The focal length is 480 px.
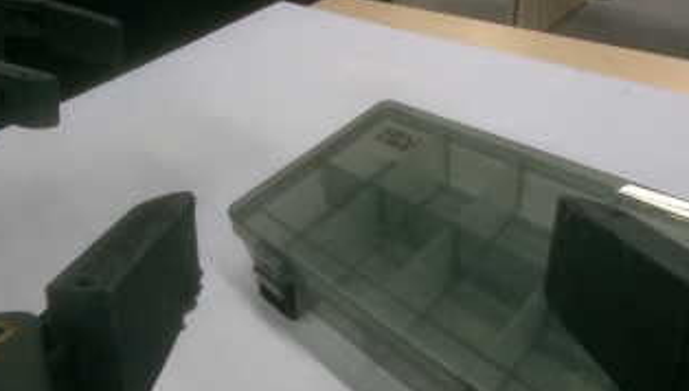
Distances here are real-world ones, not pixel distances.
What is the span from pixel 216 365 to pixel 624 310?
20.0cm

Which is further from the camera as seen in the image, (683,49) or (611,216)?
(683,49)

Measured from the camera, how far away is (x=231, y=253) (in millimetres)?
291

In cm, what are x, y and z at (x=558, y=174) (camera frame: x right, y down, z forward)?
(10.9, -1.1, 24.6)

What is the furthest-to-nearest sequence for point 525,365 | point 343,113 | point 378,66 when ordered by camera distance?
point 378,66 > point 343,113 > point 525,365

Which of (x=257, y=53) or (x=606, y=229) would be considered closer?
(x=606, y=229)

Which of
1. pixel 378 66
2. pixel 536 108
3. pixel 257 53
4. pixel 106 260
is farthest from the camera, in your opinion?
pixel 257 53

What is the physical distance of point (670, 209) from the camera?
0.213 m

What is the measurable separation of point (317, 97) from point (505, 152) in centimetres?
20.3

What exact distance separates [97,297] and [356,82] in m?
0.393

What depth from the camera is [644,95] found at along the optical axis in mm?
356

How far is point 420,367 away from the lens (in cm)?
18.0

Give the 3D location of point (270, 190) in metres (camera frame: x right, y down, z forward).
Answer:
(-0.041, -0.003, 0.262)

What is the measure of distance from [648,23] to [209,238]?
2.136 metres

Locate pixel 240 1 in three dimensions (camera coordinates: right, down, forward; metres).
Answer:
(-0.235, -0.438, 1.058)

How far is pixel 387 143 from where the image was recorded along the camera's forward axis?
10.98 inches

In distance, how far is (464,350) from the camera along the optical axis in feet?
0.574

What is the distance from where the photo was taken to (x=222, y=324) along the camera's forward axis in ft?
0.828

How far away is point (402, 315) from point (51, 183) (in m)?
0.322

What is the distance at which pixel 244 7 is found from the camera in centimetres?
107.1

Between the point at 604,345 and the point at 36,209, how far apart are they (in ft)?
1.261

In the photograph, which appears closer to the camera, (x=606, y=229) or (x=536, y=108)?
(x=606, y=229)

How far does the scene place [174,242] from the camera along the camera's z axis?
0.266ft
